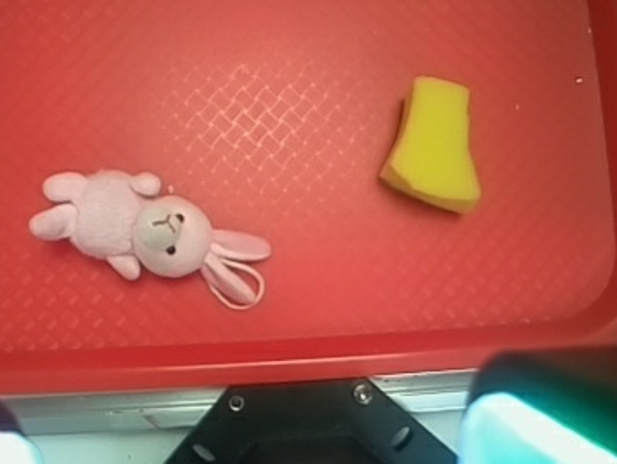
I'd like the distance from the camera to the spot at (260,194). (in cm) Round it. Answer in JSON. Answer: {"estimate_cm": 29}
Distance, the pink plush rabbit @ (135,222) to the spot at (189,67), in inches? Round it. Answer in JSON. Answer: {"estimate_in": 3}
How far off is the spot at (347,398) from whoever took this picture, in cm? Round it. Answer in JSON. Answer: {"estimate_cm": 27}
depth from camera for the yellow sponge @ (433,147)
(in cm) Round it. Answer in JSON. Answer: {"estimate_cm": 29}
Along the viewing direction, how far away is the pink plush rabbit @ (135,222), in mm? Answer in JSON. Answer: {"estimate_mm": 268}
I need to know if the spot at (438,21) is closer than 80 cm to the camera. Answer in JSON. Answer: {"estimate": true}
